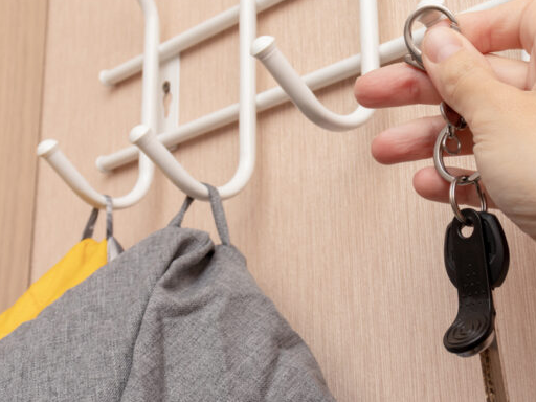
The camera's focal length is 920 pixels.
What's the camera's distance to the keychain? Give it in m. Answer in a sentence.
It's roughly 0.384 m from the lens.
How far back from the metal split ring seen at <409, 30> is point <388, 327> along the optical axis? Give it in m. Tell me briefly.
0.112 m, approximately.
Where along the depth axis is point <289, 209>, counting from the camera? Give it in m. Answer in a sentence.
That's 0.573 m.
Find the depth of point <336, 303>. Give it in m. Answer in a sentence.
That's 0.533 m.
